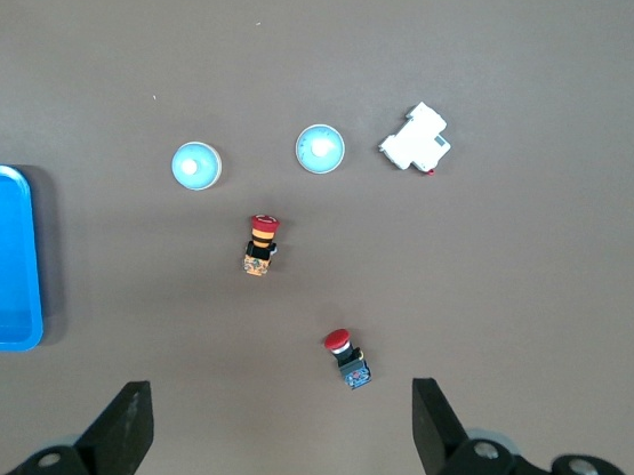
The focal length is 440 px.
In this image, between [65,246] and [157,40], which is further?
[65,246]

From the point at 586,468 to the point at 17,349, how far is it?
717mm

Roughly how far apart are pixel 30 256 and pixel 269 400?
38.9 cm

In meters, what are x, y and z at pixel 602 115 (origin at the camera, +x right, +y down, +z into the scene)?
(0.367, -0.156, 0.564)

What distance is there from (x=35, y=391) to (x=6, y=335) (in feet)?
0.333

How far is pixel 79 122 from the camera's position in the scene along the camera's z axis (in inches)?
23.07

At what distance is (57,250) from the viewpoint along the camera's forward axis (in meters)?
0.621

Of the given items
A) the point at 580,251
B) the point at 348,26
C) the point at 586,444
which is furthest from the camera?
the point at 586,444

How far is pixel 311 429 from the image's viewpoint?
0.663 metres

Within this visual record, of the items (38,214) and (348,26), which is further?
(38,214)

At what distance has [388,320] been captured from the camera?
62.7 centimetres

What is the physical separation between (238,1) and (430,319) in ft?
1.622

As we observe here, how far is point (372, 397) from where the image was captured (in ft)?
2.134

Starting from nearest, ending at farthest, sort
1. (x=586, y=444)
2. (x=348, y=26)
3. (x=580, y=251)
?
(x=348, y=26) → (x=580, y=251) → (x=586, y=444)

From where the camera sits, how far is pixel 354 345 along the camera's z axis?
2.086 feet

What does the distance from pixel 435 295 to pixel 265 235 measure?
249 mm

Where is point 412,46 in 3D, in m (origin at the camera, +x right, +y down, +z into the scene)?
(0.122, -0.243, 0.555)

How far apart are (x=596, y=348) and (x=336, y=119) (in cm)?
48.5

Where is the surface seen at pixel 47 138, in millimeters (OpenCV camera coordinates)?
(-368, -135, 591)

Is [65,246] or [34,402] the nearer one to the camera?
[65,246]

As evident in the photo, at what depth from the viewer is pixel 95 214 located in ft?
2.000

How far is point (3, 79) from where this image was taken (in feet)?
1.895

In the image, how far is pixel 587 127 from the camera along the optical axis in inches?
22.35
